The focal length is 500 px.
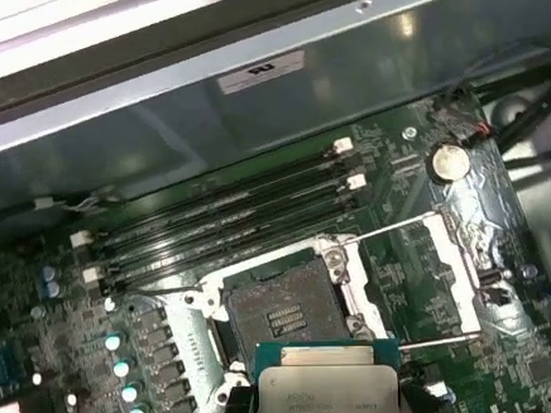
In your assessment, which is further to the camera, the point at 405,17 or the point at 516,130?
the point at 516,130

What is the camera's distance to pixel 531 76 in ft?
0.964

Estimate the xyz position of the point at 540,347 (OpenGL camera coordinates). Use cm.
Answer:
(14.5, -7.7, -26.5)

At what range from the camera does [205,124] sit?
0.207 m

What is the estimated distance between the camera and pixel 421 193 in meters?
0.276

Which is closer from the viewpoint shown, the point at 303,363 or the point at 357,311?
the point at 303,363

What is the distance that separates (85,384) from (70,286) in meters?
0.055

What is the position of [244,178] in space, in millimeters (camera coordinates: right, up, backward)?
(-17, 15, -280)

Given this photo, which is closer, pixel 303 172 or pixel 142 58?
pixel 142 58

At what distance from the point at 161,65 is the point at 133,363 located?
192mm

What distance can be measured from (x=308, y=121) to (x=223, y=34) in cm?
12.9

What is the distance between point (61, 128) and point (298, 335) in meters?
0.174

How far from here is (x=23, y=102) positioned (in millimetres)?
135

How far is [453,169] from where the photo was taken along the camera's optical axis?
27.0cm

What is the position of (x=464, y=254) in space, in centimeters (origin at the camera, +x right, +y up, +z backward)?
(10.4, -2.6, -27.2)

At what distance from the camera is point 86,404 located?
0.903 ft

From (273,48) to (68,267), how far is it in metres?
0.202

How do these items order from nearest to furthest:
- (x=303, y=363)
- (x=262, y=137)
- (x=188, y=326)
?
(x=303, y=363) → (x=262, y=137) → (x=188, y=326)

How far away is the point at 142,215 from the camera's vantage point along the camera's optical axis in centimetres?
28.2

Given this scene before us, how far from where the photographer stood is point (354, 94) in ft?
0.779

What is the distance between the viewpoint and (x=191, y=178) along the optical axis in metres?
0.285

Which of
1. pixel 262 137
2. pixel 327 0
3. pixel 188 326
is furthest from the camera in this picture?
pixel 188 326

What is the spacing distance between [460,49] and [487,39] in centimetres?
1.2
